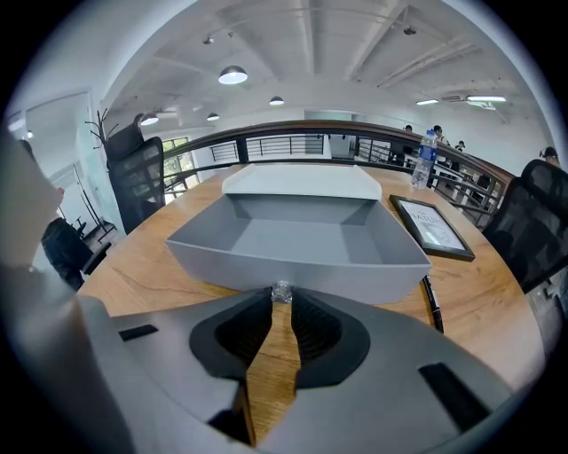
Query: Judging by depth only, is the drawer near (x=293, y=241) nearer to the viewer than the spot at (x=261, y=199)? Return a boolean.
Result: True
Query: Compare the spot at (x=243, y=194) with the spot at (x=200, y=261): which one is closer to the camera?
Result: The spot at (x=200, y=261)
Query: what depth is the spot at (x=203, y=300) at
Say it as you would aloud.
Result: Thirteen centimetres
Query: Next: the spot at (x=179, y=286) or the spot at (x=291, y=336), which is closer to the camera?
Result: The spot at (x=291, y=336)
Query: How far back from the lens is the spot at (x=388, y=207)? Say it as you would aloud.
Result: Twenty-eight centimetres
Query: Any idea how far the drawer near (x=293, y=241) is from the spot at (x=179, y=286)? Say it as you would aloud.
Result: Seventeen centimetres
